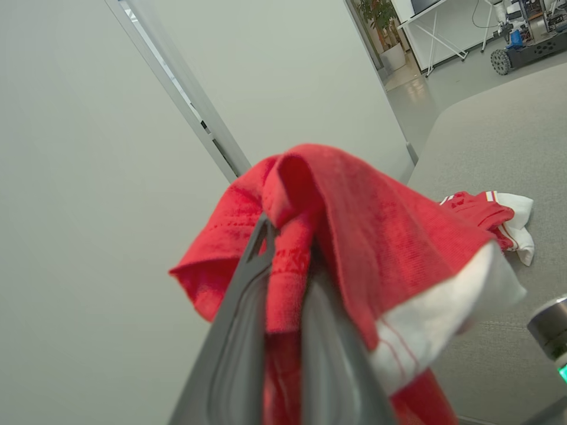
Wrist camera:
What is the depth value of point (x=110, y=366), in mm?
About 487 mm
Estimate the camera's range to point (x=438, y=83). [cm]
About 268.5 cm
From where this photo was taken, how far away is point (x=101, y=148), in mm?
About 530 mm
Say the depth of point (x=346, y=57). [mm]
About 1170 mm
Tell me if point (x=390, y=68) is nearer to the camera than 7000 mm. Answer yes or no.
Yes
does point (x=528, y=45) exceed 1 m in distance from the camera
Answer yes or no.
Yes
